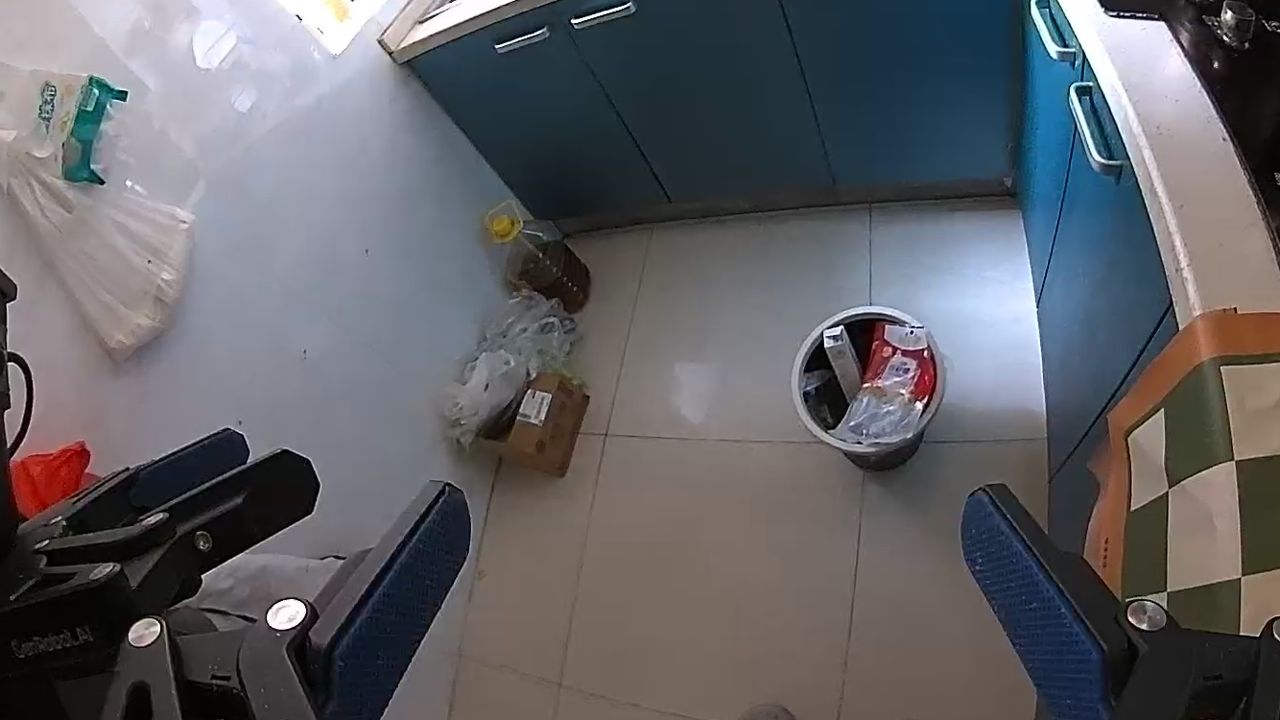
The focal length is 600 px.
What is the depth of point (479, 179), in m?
1.333
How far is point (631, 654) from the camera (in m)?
1.032
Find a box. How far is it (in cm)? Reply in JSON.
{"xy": [545, 426], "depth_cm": 120.3}
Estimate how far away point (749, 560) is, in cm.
106.1
